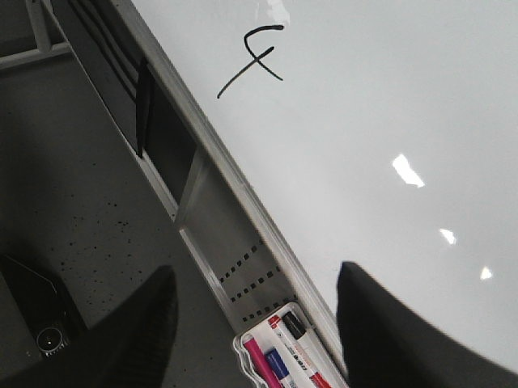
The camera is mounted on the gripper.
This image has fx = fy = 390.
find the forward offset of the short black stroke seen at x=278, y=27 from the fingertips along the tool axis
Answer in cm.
27.8 cm.

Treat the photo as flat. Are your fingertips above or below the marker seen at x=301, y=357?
Above.

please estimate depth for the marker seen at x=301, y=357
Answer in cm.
47.4 cm.

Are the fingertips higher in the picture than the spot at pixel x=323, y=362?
Yes.

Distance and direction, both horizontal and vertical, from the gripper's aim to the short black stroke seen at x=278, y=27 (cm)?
1.7 cm right, then 7.8 cm up.

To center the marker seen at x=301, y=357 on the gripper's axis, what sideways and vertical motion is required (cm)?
5.0 cm right, then 28.7 cm down.

